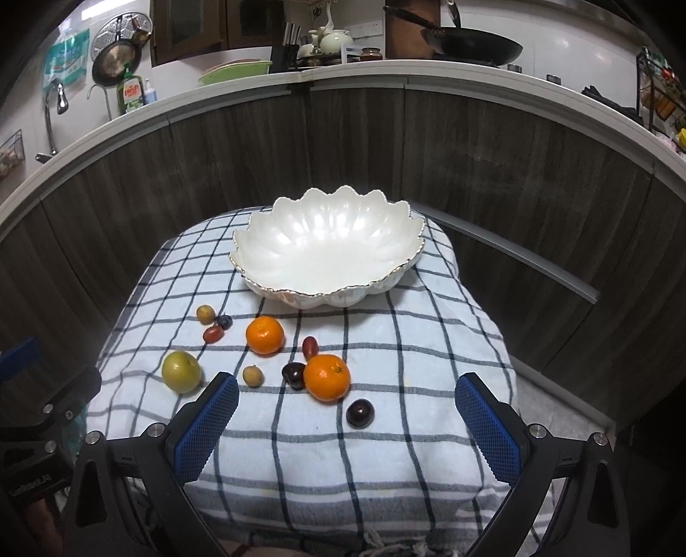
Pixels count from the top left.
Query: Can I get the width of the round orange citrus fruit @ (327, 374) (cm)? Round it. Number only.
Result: 4
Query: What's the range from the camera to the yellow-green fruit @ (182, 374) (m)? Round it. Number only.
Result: 0.23
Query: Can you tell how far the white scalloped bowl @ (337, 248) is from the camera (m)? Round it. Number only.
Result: 0.43
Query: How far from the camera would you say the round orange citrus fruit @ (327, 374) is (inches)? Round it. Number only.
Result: 9
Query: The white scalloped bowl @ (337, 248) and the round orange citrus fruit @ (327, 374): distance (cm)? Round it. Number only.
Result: 25
